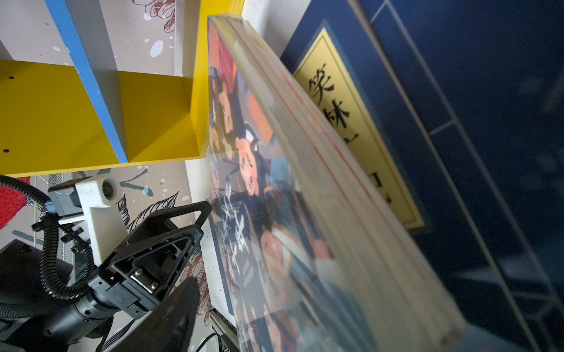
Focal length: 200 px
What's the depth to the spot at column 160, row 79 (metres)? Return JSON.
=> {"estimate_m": 0.440}
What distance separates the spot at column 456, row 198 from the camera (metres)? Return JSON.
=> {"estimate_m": 0.062}
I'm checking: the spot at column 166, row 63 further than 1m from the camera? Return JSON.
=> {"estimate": false}
